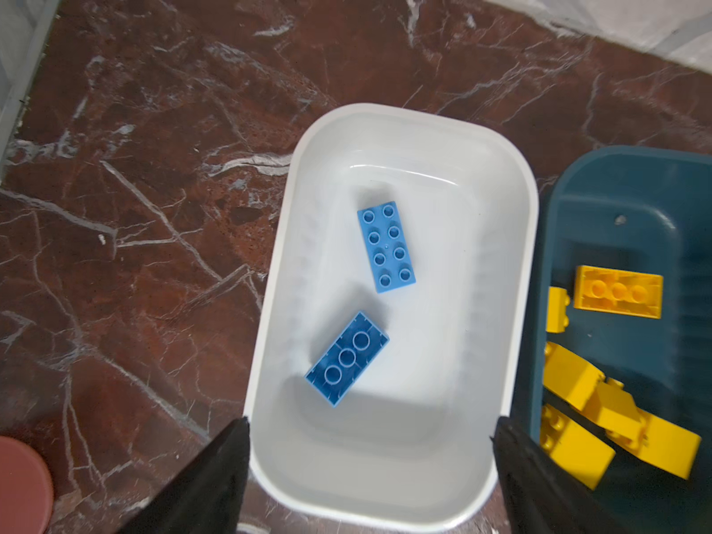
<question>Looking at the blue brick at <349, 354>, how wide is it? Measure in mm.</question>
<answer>roughly 31 mm</answer>
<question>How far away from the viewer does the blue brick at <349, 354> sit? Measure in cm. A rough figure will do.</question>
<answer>roughly 23 cm</answer>
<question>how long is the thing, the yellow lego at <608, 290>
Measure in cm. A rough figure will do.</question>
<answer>roughly 7 cm</answer>
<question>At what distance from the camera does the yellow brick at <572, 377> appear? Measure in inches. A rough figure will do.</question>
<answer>roughly 9 in</answer>
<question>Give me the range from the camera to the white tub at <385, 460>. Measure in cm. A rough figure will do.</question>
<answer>roughly 23 cm</answer>
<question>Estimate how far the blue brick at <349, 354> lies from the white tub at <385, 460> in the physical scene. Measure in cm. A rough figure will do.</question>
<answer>roughly 8 cm</answer>
